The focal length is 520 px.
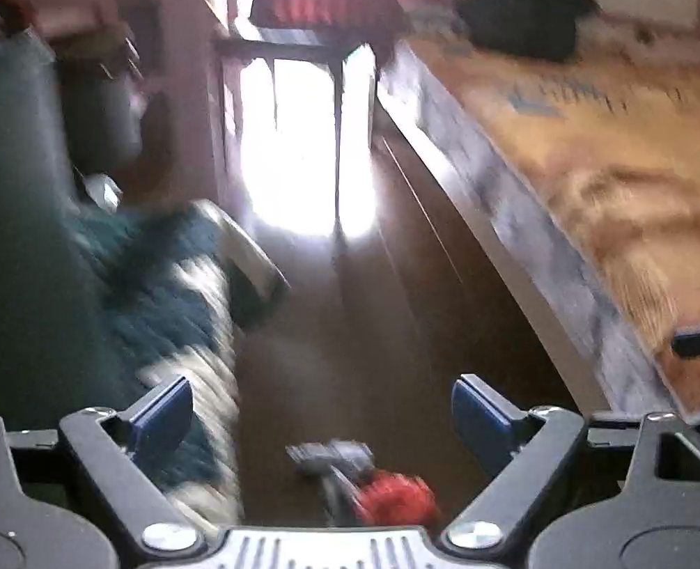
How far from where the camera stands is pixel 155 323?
45.1cm

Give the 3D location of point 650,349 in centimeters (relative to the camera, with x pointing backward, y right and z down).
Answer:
(-48.1, 31.5, 7.1)

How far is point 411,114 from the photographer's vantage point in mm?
1264

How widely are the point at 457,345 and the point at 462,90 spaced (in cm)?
51.5

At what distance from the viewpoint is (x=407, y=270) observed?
1164 millimetres

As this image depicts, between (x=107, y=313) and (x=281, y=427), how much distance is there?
17.08 inches

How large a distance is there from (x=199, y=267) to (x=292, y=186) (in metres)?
0.964

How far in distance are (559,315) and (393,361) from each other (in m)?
0.366

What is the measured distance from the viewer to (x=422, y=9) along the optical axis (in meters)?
1.414

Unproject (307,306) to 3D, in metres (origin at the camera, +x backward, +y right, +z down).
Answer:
(-1.059, -0.086, 0.044)

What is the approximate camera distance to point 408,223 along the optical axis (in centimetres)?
131.3

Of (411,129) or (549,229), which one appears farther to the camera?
(411,129)

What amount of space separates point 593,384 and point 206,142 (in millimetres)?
590

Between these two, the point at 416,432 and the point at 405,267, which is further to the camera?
the point at 405,267

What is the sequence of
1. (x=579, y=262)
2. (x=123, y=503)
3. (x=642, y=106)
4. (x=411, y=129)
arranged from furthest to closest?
1. (x=411, y=129)
2. (x=642, y=106)
3. (x=579, y=262)
4. (x=123, y=503)

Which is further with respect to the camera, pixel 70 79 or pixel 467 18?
pixel 467 18

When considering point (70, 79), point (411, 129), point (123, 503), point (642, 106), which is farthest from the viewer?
point (411, 129)

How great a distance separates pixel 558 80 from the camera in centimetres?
113.0

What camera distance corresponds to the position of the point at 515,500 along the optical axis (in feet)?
0.227

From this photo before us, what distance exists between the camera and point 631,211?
615 millimetres

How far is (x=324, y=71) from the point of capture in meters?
1.242

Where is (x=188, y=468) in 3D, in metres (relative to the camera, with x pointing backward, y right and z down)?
(-0.342, -0.113, 0.131)
